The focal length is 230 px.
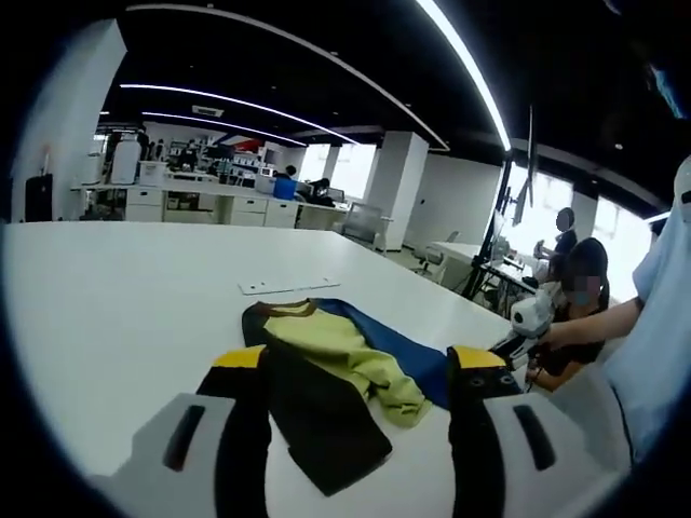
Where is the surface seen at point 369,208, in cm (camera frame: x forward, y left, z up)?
(317.1, -18.8, 62.8)

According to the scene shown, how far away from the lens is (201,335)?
0.296m

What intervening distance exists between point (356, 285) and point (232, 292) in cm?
37.0

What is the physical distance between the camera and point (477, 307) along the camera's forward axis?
2.529 ft

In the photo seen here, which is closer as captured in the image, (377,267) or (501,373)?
(501,373)

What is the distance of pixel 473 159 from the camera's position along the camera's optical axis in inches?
173.88

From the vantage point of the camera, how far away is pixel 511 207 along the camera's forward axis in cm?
164.9

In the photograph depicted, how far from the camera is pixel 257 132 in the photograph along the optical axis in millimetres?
5314

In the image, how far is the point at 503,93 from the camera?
1.886m

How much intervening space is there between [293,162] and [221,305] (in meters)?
6.119

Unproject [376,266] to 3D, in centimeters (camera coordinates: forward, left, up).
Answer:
(94.0, -8.2, -5.2)

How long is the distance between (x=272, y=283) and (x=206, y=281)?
0.172 m

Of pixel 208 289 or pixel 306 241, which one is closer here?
pixel 208 289

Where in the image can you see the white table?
(119, 302)

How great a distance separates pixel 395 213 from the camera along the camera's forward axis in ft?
14.717

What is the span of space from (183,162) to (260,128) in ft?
7.860

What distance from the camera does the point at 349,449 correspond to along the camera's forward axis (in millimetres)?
187

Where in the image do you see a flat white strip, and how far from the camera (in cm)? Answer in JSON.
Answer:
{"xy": [281, 286], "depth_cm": 55.2}

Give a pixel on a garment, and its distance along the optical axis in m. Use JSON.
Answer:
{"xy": [346, 363], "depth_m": 0.320}

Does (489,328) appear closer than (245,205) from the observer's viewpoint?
Yes
